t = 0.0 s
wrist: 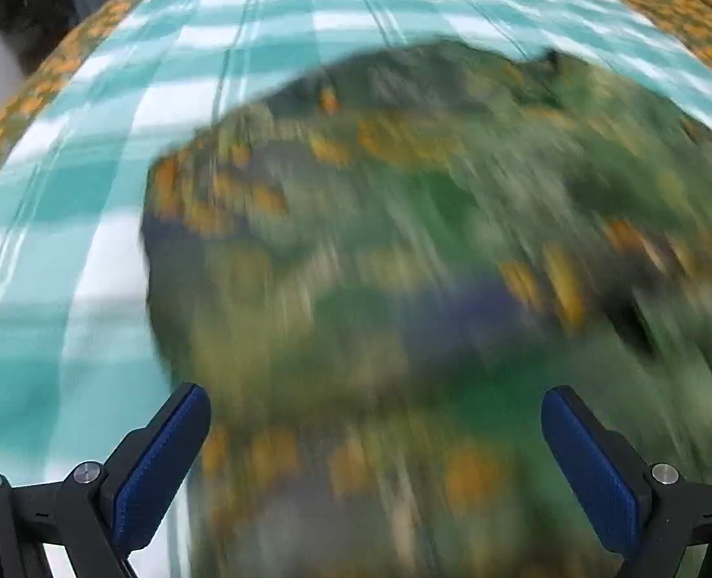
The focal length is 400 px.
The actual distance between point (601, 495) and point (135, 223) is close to 285 millimeters.
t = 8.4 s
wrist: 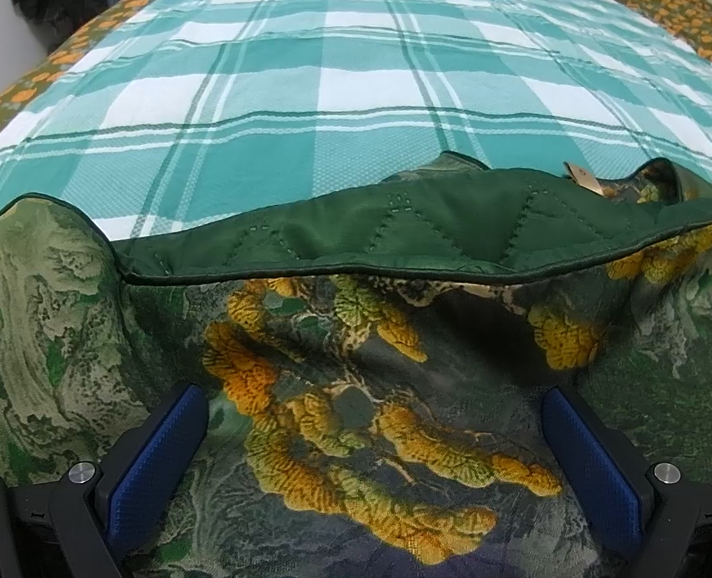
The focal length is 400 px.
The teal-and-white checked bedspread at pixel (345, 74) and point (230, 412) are 265 millimeters apart.
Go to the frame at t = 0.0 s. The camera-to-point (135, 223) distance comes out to 240 millimeters.
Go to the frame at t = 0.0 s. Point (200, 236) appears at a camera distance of 194 millimeters.
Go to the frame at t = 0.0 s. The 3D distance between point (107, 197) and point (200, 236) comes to 129 millimeters.
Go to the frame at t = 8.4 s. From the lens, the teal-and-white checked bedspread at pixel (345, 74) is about 274 millimeters away.
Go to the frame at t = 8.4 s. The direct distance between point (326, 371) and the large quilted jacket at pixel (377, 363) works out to 14 millimeters.
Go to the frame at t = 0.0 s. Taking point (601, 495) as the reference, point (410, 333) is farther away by 101 millimeters.
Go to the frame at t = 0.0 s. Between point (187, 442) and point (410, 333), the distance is 102 millimeters.
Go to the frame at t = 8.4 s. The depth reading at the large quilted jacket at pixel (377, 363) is 104 millimeters.
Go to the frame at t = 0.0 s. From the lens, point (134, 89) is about 342 millimeters away.
